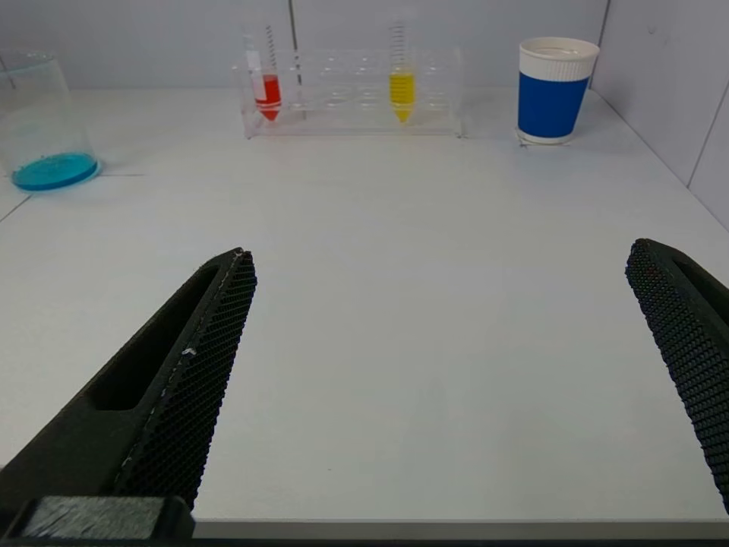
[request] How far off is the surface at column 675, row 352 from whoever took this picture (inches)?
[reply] 3.8 in.
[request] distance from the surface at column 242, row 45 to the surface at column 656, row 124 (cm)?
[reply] 51.5 cm.
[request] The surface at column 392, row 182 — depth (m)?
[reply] 0.455 m.
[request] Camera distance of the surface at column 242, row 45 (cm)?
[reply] 66.7 cm.
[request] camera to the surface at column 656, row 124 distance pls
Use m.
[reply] 0.482 m.
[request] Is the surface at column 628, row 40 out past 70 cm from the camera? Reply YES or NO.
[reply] NO.
